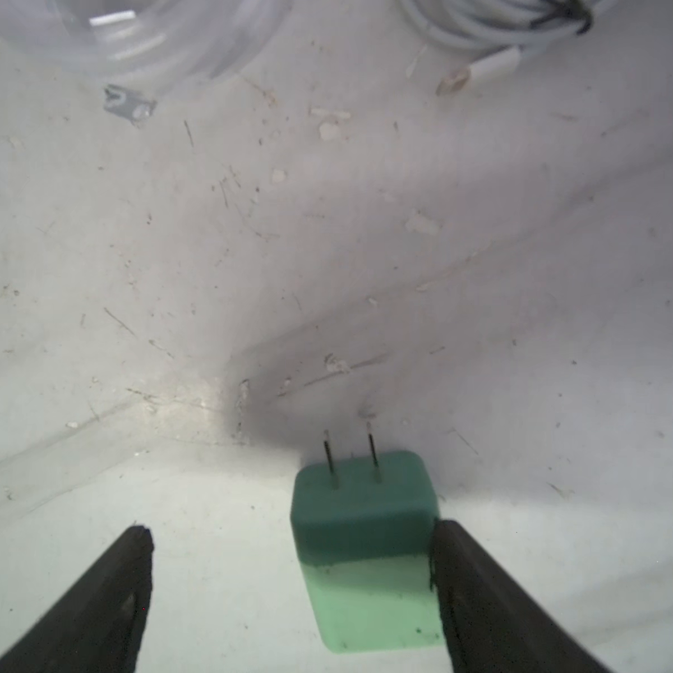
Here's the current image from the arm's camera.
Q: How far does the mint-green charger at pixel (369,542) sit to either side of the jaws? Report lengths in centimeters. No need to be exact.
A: My estimate is 2 centimeters right.
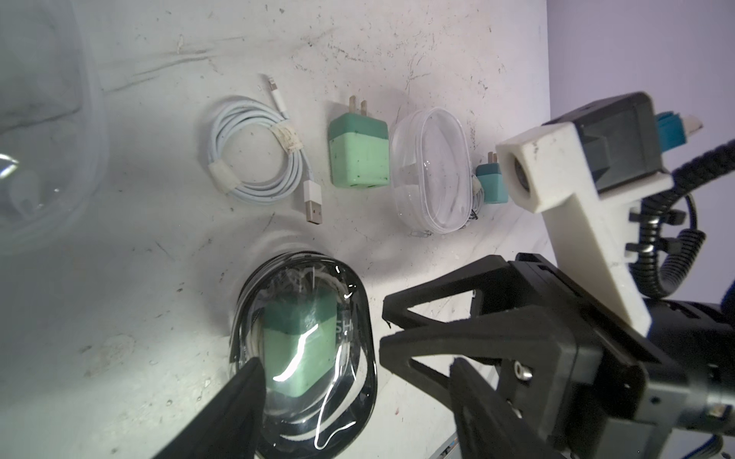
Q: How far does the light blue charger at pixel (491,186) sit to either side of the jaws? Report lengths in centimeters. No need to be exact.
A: My estimate is 16 centimeters right.
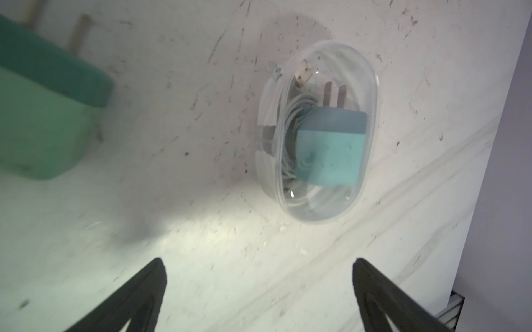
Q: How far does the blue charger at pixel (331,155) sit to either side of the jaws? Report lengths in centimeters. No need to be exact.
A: My estimate is 4 centimeters right.
